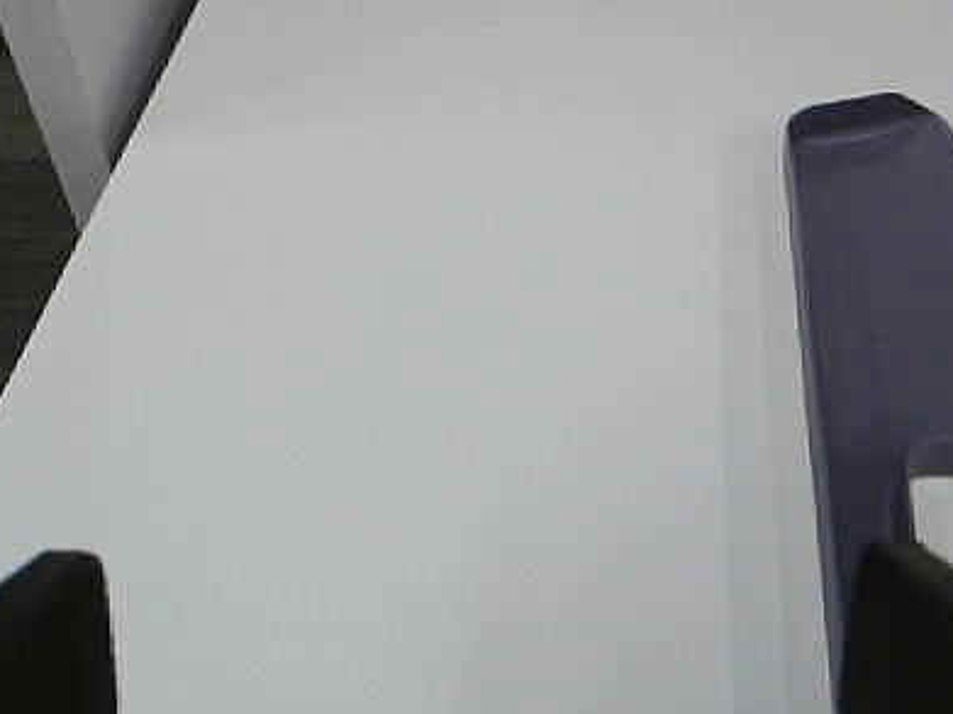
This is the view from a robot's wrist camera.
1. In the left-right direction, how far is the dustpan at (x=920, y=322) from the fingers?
18.3 cm right.
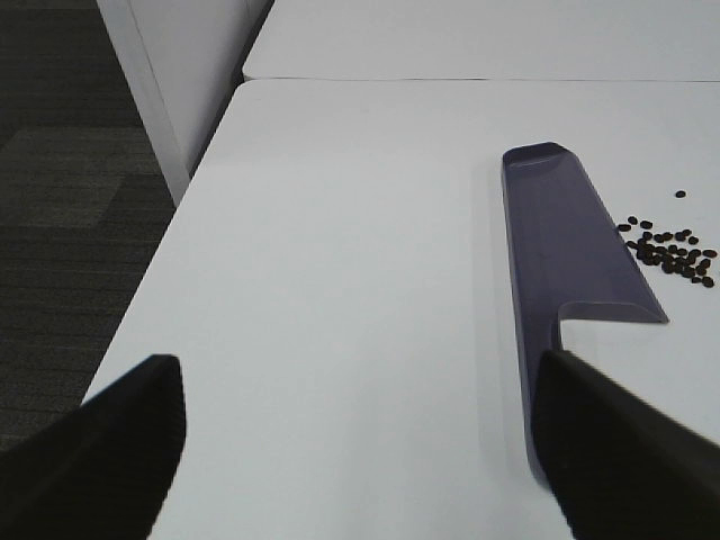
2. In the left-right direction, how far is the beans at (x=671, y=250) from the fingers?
27.2 cm right.
